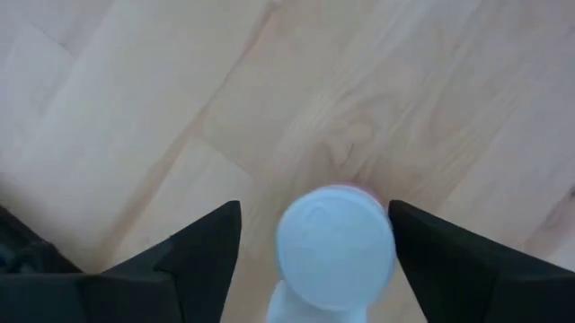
Operator: Who is nearer to the camera, the point at <216, 166> or the pink bottle @ <334, 247>?
Robot: the pink bottle @ <334, 247>
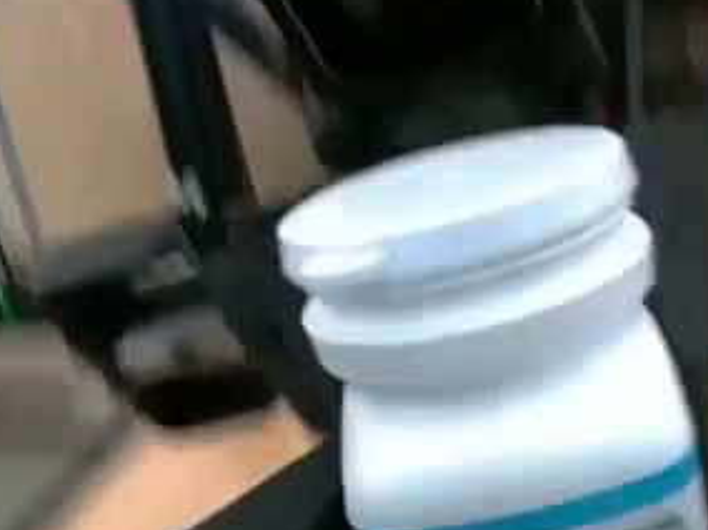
Operator: Who is nearer to the camera, the bottle @ <524, 488> or the point at <226, 386>?
Robot: the bottle @ <524, 488>
